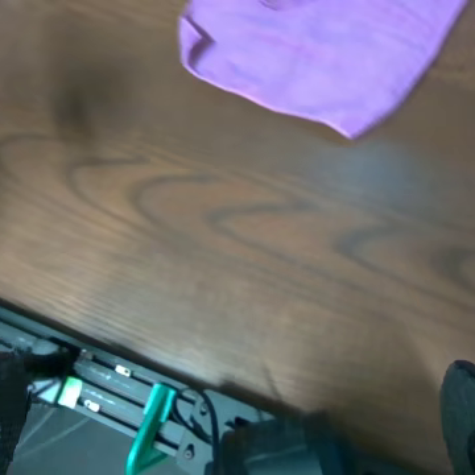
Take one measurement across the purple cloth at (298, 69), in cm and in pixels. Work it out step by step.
Actual span ≈ 26.6 cm
Edge pixels: (189, 69), (424, 69)
Apparent span = 424 - 189 = 235 px
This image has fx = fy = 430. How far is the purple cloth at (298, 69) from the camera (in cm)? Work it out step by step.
Distance = focal length · actual span / apparent span = 430 · 26.6 / 235 = 48.7 cm
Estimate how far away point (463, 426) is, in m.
0.086
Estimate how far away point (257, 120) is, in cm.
48.2
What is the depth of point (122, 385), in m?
0.398
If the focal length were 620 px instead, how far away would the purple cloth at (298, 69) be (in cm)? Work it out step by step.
Distance = focal length · actual span / apparent span = 620 · 26.6 / 235 = 70.2 cm
